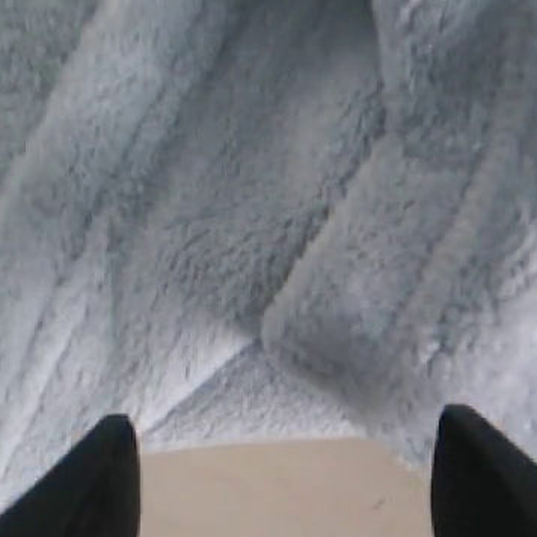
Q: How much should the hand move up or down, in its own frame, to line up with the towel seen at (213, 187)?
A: 0.03 m up
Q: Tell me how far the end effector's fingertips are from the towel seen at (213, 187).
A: 0.07 m
